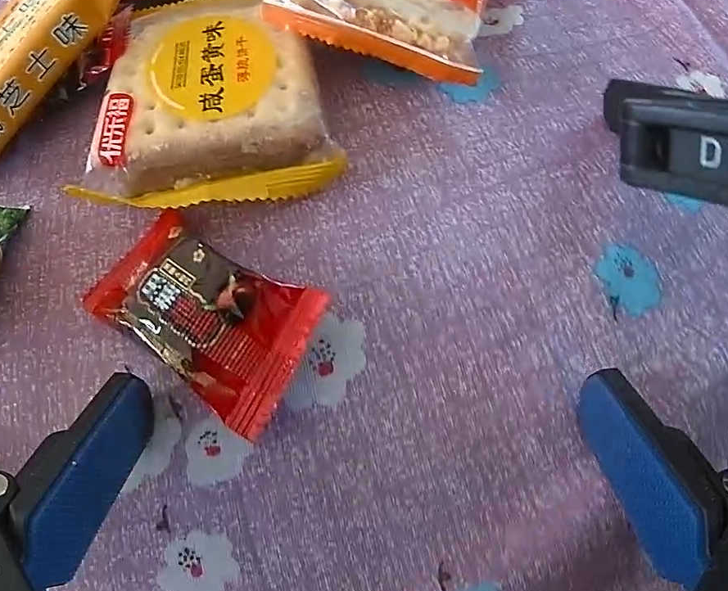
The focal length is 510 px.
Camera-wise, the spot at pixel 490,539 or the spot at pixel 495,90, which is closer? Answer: the spot at pixel 490,539
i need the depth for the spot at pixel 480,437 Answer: around 0.111 meters
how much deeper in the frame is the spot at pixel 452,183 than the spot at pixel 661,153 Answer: around 0.049 meters
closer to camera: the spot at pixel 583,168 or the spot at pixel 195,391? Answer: the spot at pixel 195,391
